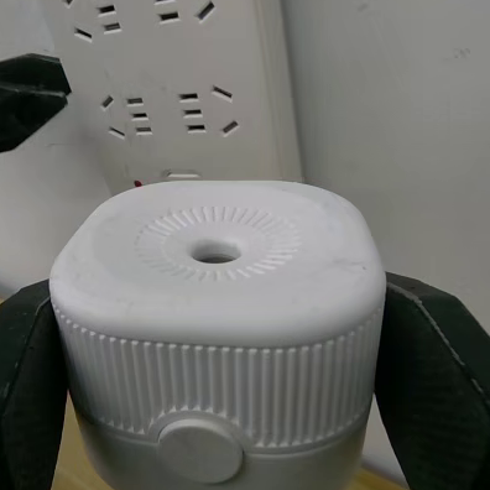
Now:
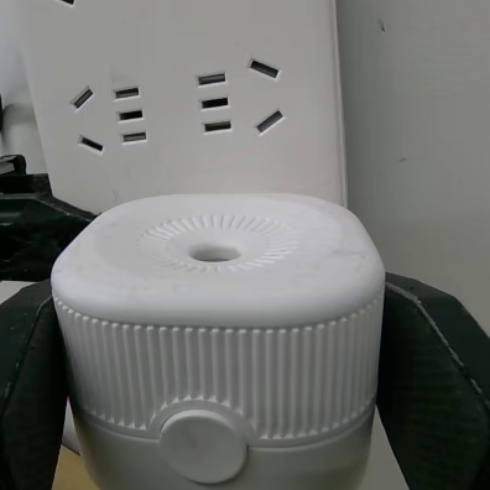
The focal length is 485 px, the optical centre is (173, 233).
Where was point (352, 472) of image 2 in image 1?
on the gripper
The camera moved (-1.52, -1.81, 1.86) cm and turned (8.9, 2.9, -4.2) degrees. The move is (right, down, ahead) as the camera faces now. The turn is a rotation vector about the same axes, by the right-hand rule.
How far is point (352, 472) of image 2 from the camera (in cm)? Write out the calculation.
In image 1: it moves with the camera, so can't triangulate
Estimated depth ≈ 7.8 cm
